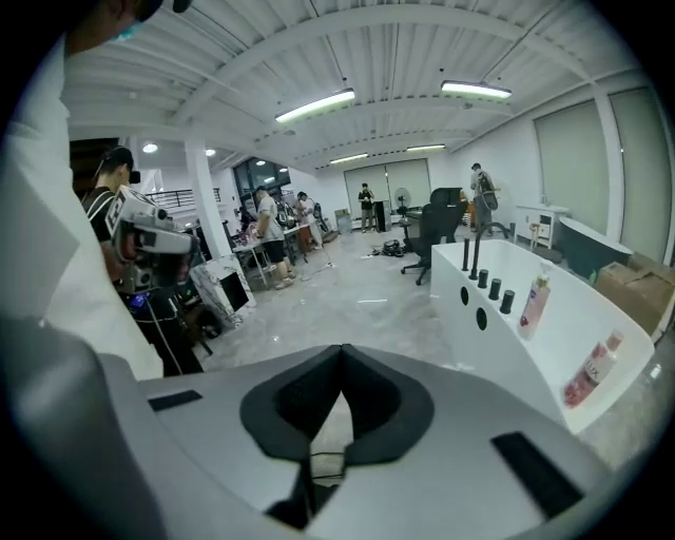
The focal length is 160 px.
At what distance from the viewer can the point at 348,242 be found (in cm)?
461.6

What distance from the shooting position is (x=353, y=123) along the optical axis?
2790mm

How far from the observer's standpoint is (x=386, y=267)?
2456 mm

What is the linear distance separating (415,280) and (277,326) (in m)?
1.707

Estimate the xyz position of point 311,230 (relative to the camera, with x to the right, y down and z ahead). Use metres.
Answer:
(-0.812, -1.112, 4.402)

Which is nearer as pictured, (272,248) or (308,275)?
(272,248)

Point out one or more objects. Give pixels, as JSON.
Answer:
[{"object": "tub", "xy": [496, 327]}]

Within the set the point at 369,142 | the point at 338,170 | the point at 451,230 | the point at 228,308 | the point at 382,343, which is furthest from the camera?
the point at 338,170

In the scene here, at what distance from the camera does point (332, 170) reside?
5.214m

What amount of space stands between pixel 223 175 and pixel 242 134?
5845 millimetres

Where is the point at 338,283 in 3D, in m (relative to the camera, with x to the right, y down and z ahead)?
(-0.033, 0.195, 2.279)

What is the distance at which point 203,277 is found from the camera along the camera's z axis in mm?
1427

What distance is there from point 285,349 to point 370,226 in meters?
4.870

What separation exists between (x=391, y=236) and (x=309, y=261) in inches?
91.70

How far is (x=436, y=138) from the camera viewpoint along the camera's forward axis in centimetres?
338.9

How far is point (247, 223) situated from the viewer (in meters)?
4.262

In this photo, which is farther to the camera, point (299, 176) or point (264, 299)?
point (299, 176)

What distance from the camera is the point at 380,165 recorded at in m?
4.898
